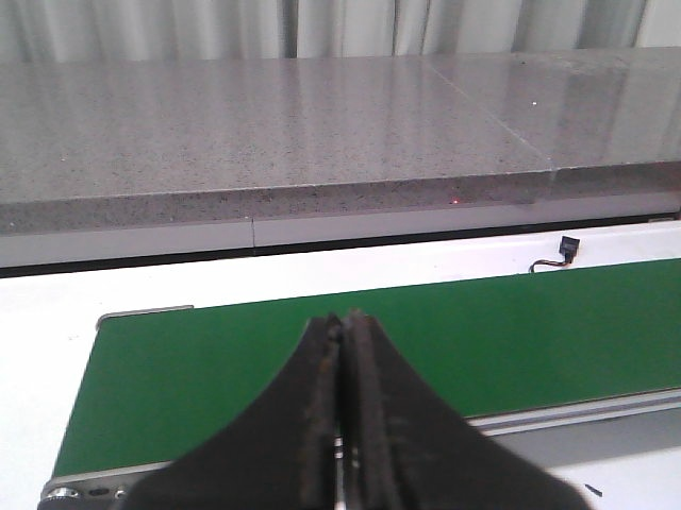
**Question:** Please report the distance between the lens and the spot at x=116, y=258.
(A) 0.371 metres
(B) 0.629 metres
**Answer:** B

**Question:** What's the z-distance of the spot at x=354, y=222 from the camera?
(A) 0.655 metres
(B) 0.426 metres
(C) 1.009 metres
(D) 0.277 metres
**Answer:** A

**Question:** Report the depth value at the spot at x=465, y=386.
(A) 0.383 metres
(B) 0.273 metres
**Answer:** A

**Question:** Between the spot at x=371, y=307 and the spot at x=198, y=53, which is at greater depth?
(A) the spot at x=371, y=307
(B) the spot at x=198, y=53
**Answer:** B

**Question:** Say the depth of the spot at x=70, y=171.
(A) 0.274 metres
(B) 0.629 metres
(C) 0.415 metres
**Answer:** B

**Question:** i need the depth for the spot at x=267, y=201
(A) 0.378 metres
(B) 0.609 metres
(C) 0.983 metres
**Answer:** B

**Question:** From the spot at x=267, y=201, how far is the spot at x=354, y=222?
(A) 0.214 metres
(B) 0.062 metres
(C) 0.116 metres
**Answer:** C

